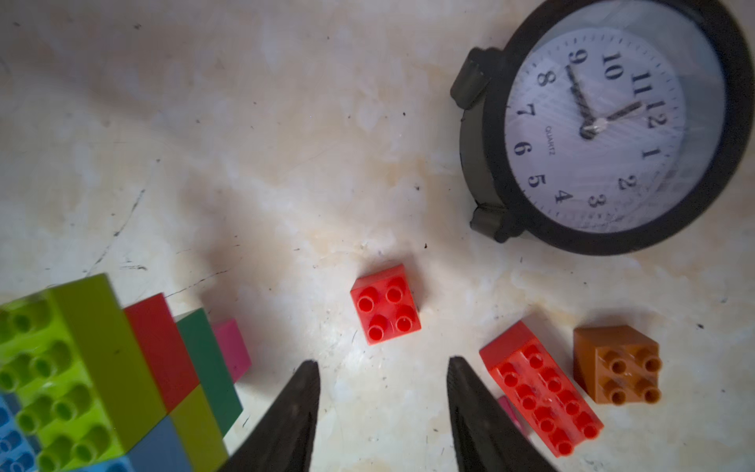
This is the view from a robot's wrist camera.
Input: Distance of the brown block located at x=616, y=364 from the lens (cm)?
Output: 14.0cm.
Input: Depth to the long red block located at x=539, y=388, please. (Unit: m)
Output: 0.144m.
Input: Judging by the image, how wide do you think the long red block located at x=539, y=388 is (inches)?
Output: 1.2in.
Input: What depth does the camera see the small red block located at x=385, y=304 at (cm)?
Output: 14.6cm.
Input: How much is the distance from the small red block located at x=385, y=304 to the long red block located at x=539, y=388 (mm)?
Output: 94mm.
